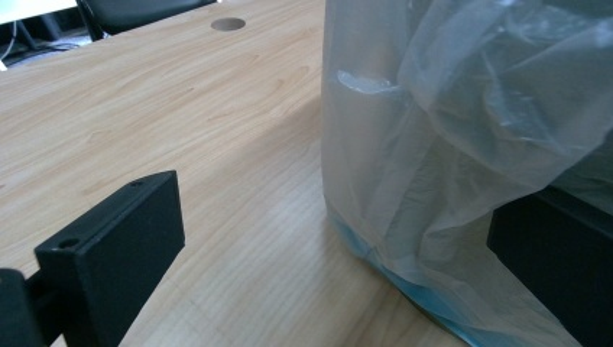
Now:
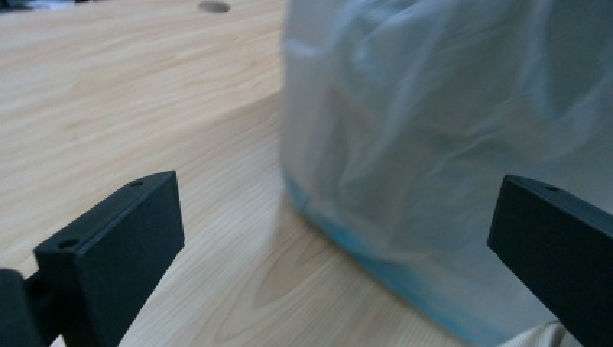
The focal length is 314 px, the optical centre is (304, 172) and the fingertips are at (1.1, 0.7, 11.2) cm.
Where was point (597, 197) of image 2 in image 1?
out of view
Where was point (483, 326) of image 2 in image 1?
out of view
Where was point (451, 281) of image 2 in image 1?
out of view
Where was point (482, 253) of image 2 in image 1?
out of view
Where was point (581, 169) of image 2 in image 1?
out of view
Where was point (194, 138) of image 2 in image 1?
[226, 188]
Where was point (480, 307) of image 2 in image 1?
out of view
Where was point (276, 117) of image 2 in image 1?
[318, 148]
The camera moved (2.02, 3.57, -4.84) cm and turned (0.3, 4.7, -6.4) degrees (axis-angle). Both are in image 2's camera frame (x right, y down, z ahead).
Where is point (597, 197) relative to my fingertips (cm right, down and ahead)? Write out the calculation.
Same point in image 1: out of view, so can't triangulate
Estimated depth ≈ 11.0 cm
Right of the camera = (x − centre x) × depth ÷ focal length = (597 − 304) × 11.0 ÷ 314 = 10.3 cm
Down from the camera = (y − centre y) × depth ÷ focal length = (197 − 172) × 11.0 ÷ 314 = 0.9 cm
From the fingertips = (right, down, depth) − fingertips = (10.3, 0.9, 11.0) − (1.1, 0.7, 11.2) = (9.2, 0.2, -0.2) cm
Would the fingertips close on that exact spot? no
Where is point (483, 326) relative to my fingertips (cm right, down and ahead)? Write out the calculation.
Same point in image 1: out of view, so can't triangulate
Estimated depth ≈ 18.1 cm
Right of the camera = (x − centre x) × depth ÷ focal length = (483 − 304) × 18.1 ÷ 314 = 10.3 cm
Down from the camera = (y − centre y) × depth ÷ focal length = (326 − 172) × 18.1 ÷ 314 = 8.9 cm
From the fingertips = (right, down, depth) − fingertips = (10.3, 8.9, 18.1) − (1.1, 0.7, 11.2) = (9.2, 8.2, 6.9) cm
Would the fingertips close on that exact spot? no
